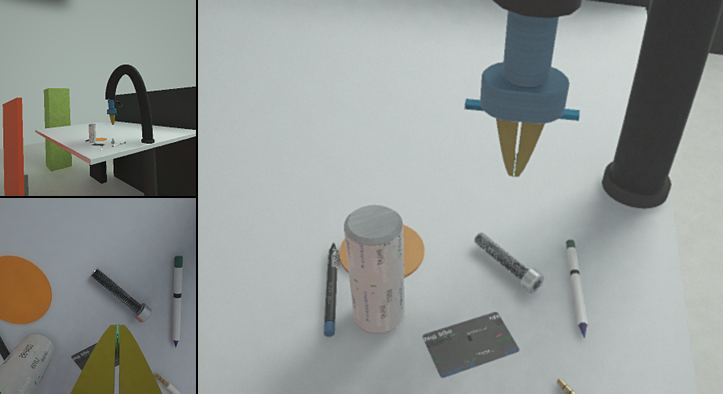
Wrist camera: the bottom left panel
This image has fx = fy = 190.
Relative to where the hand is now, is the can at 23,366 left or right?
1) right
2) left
2

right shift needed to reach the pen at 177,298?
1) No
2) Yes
2

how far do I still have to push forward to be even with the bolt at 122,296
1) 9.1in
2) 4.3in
2

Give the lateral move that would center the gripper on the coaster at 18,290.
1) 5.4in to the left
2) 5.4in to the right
1

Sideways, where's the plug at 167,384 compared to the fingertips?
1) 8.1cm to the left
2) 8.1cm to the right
2

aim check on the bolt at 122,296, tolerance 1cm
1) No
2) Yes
1

